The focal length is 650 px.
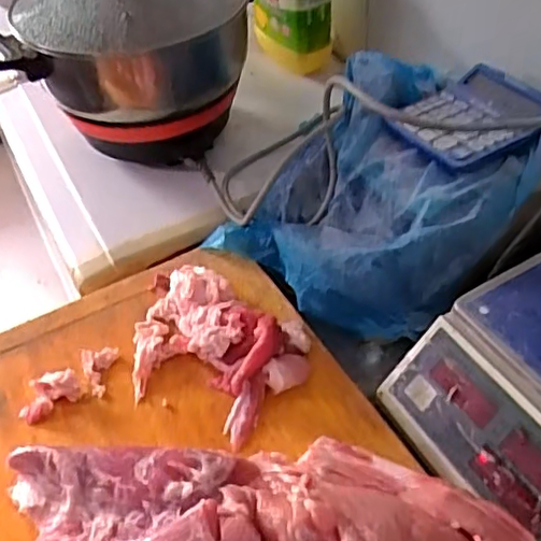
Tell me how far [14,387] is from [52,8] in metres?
0.417

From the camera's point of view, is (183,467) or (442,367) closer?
(183,467)

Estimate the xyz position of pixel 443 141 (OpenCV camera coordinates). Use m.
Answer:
(0.178, -0.132, 0.664)

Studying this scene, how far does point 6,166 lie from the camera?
2.383 meters

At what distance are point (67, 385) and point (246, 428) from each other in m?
0.176

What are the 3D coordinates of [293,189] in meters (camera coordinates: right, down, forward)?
(0.027, -0.095, 0.764)

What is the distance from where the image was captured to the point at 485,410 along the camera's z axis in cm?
55.5

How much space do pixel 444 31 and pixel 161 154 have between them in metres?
0.603

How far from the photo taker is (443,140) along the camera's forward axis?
2.183ft

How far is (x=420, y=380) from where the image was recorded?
23.68 inches

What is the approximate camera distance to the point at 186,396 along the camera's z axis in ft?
2.067

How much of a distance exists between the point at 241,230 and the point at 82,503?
1.127 ft

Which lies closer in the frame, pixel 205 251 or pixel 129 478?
pixel 129 478

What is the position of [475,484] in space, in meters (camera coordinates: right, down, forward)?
(0.172, 0.179, 0.544)

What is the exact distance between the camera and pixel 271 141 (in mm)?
960

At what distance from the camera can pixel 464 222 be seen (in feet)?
2.037

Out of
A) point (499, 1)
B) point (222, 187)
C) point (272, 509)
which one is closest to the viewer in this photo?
point (272, 509)

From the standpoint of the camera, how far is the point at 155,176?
0.890m

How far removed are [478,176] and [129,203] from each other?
481 mm

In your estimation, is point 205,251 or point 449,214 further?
point 205,251

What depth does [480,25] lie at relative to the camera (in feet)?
3.873

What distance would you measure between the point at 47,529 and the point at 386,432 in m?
0.293

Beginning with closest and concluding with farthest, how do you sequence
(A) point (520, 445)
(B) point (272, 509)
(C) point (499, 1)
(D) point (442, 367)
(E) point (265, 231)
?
(B) point (272, 509), (A) point (520, 445), (D) point (442, 367), (E) point (265, 231), (C) point (499, 1)
